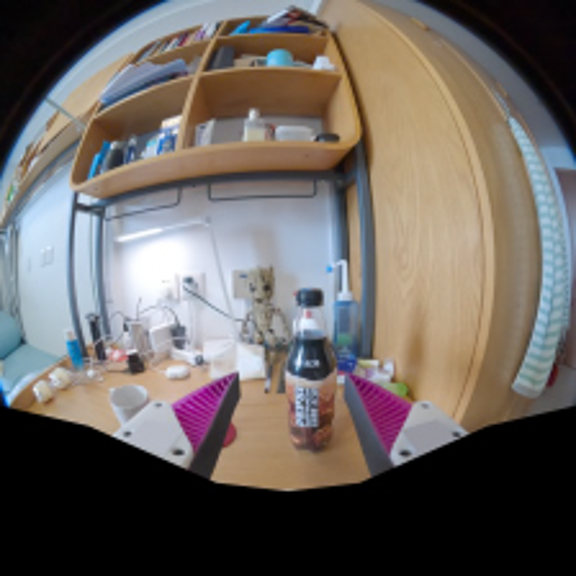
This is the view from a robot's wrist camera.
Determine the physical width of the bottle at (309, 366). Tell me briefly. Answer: The bottle at (309, 366) is roughly 5.8 centimeters across.
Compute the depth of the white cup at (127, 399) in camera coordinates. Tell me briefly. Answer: From the lens, the white cup at (127, 399) is about 29.5 centimeters away.
